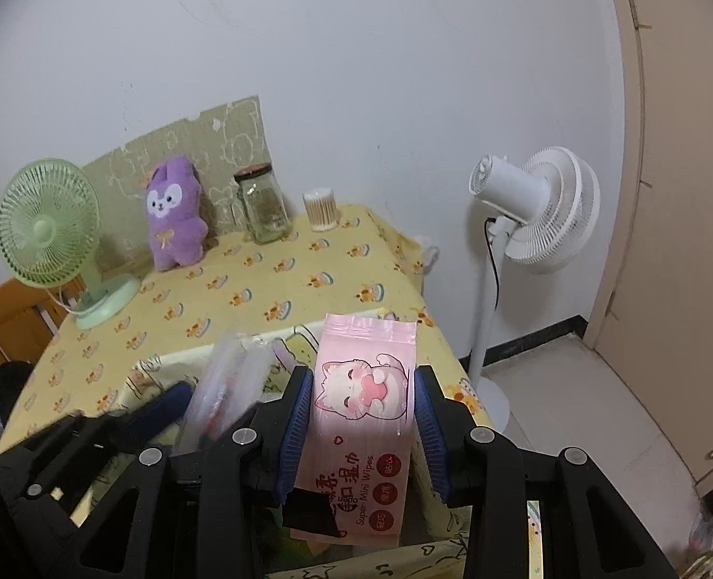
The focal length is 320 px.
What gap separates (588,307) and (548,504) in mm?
1312

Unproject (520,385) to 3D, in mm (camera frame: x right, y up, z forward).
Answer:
(597, -350, 1017)

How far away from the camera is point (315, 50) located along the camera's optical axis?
0.495m

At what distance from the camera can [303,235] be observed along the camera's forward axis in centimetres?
57.1

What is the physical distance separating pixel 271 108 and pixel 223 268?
1.079ft

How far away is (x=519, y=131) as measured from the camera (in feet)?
2.126

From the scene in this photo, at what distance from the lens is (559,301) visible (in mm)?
1005

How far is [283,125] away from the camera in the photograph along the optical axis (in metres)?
0.567

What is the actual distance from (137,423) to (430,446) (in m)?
0.123

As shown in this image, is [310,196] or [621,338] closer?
[310,196]

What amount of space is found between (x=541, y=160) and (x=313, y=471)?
724 millimetres

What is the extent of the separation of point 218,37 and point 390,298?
59.5 cm

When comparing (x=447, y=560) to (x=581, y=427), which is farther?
(x=581, y=427)

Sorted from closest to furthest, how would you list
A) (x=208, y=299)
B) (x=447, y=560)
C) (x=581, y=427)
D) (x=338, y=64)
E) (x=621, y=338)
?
(x=447, y=560)
(x=208, y=299)
(x=338, y=64)
(x=581, y=427)
(x=621, y=338)

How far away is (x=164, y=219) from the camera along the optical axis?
51.4cm

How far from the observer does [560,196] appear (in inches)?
19.54

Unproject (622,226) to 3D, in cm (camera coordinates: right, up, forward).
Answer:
(88.1, 21.5, 77.1)

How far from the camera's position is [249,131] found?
0.560 m

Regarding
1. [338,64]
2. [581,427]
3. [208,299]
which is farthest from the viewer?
[581,427]

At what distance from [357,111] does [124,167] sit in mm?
516

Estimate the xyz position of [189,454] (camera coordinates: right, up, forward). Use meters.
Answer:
(-0.046, -0.045, 0.070)

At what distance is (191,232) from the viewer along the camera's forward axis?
1.766ft

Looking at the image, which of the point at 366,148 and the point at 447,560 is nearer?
the point at 447,560
